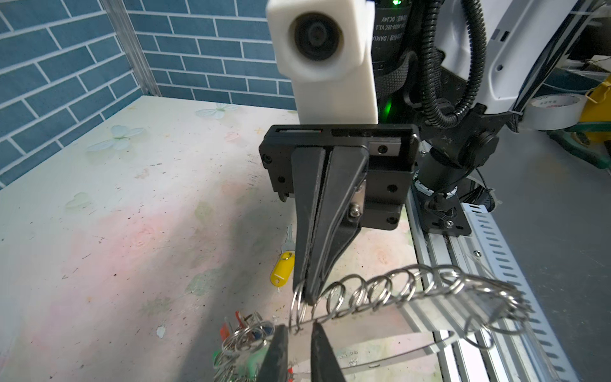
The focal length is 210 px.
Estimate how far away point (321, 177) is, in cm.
12.5
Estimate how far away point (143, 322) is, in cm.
24.9
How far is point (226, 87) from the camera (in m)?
0.64
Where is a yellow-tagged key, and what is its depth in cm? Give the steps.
Position in the image: (281, 273)
Endpoints: (275, 285), (292, 251)
Apparent size = sqrt((292 - 275)**2 + (285 - 251)**2) = 38 px
Actual size ~ 4.9 cm
Distance = focal length * actual size / apparent size = 210 * 4.9 / 38 = 27.1 cm
